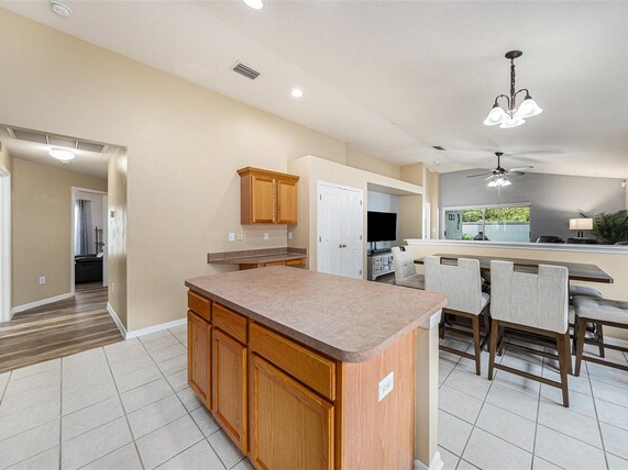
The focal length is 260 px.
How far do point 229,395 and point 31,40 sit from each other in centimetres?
364

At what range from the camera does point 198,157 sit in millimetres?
3675

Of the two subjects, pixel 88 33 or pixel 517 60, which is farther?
pixel 88 33

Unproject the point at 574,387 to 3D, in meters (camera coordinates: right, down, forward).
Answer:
(2.10, 1.22, 1.99)

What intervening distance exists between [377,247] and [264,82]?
4.97 metres

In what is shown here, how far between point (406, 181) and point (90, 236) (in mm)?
8516

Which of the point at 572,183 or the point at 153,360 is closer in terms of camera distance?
the point at 153,360

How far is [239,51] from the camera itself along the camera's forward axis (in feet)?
9.58

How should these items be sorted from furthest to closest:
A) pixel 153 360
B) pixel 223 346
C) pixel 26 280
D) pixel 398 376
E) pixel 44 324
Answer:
pixel 26 280, pixel 44 324, pixel 153 360, pixel 223 346, pixel 398 376

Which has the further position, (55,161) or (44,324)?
(55,161)

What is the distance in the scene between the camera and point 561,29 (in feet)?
5.85

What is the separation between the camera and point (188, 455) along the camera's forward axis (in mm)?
1555

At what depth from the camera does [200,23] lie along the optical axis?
257 centimetres

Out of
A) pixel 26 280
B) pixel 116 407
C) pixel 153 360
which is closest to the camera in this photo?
pixel 116 407

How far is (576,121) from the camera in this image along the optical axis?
307 cm

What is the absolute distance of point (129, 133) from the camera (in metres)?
3.15

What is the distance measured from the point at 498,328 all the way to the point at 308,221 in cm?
292

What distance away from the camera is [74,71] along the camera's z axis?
282 cm

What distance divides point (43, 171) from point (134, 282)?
322cm

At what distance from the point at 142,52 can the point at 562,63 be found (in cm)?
414

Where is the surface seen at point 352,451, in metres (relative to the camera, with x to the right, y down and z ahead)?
(0.14, 0.77, 0.93)

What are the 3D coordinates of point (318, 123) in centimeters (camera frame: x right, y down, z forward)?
(10, -205, 485)

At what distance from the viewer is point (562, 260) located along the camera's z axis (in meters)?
3.03
